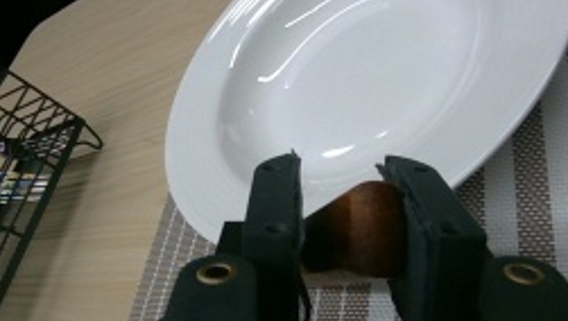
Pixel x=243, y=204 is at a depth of 22 cm.
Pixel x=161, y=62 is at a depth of 43 cm.
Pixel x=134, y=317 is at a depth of 28 cm.
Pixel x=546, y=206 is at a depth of 17 cm.
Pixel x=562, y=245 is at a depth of 16 cm.
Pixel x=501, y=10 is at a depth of 19 cm.
